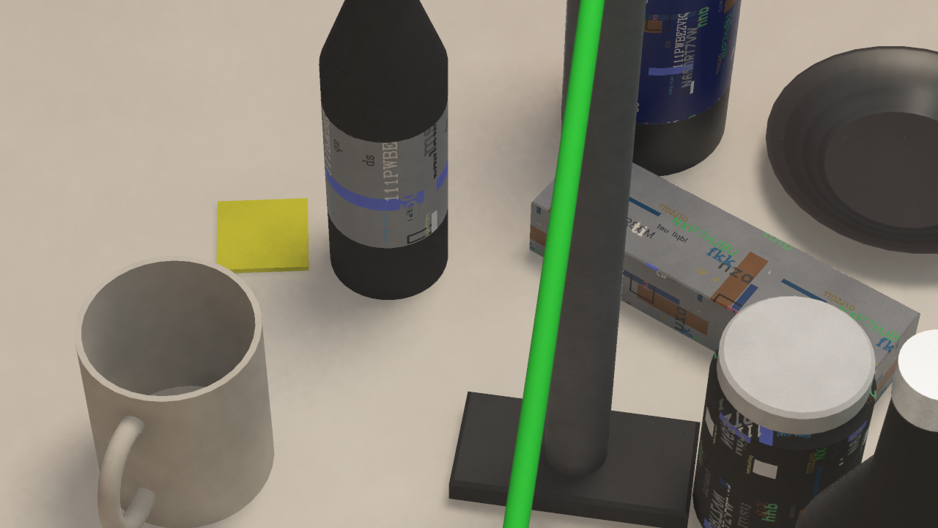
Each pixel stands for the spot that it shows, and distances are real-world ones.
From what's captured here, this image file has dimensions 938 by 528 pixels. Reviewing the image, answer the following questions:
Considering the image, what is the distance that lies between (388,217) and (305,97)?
16.2 centimetres

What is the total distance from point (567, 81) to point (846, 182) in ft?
1.176

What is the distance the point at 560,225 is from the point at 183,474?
0.343 meters

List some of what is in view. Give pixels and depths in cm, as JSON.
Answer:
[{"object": "jar", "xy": [782, 412], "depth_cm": 101.5}]

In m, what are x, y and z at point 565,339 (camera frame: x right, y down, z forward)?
(0.042, 0.033, 1.042)

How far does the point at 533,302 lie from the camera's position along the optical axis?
1.202 m

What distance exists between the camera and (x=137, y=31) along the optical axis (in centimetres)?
132.5

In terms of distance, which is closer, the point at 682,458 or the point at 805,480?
the point at 805,480

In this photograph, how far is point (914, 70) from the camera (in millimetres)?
1287

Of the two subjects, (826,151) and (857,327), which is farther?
(826,151)

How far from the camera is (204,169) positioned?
125.8 centimetres

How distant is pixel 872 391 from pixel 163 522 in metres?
0.330

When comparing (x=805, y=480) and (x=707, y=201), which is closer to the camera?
(x=805, y=480)

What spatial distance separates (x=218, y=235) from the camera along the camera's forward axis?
1.225 m

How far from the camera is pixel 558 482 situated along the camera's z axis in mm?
1113

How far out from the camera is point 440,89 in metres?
1.110

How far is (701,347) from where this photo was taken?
1184mm

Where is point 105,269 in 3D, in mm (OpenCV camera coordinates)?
(-183, 3, 1214)
